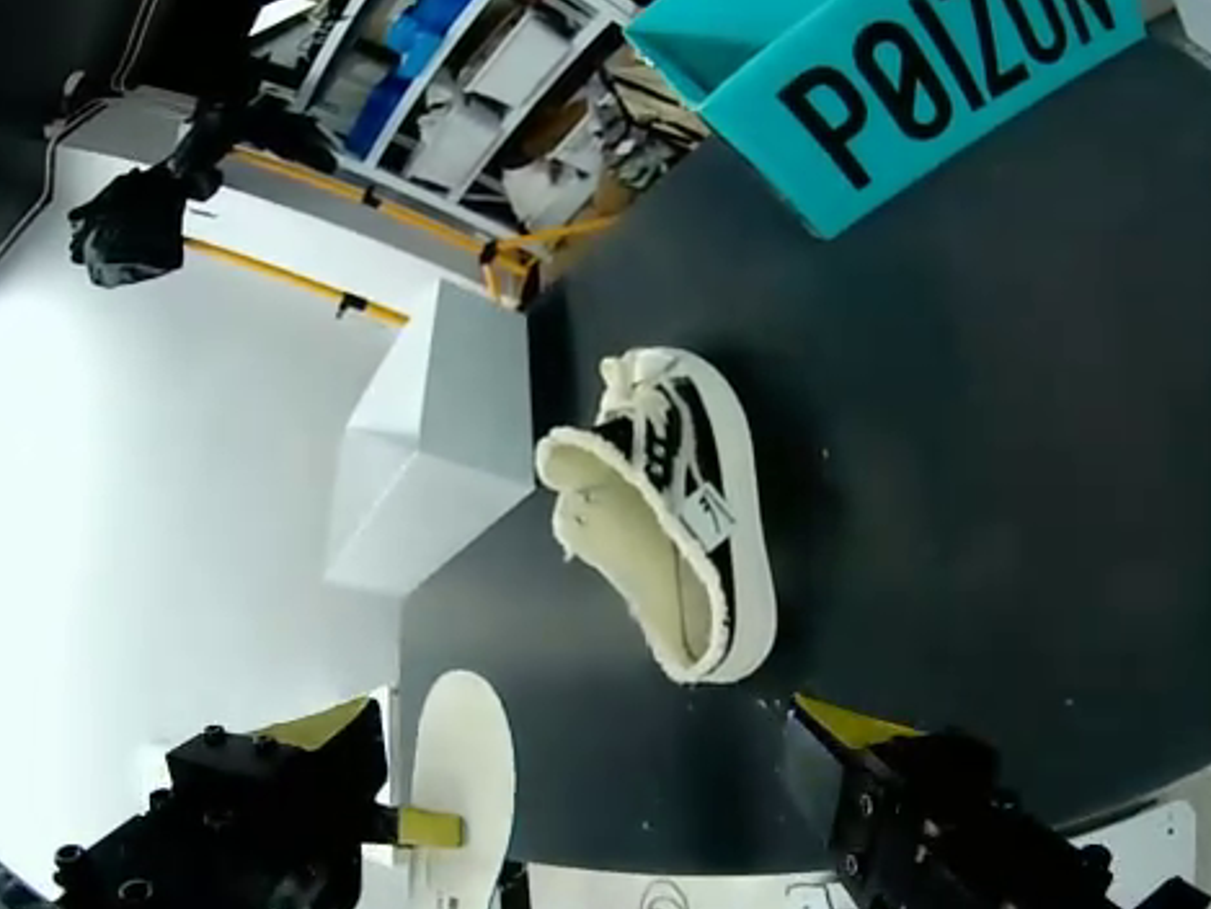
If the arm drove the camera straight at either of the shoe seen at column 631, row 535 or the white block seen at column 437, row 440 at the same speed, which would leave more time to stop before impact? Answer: the white block
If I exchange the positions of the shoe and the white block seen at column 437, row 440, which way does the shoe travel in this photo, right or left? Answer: left
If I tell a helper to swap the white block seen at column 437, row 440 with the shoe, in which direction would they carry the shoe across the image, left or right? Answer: left
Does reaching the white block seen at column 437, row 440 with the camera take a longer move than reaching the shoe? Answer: yes
